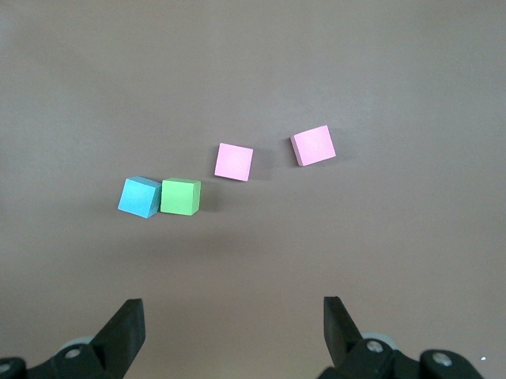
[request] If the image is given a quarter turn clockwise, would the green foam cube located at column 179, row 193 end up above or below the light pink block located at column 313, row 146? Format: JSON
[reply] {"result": "above"}
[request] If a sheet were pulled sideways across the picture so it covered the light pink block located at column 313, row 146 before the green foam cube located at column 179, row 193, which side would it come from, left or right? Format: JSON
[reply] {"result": "right"}
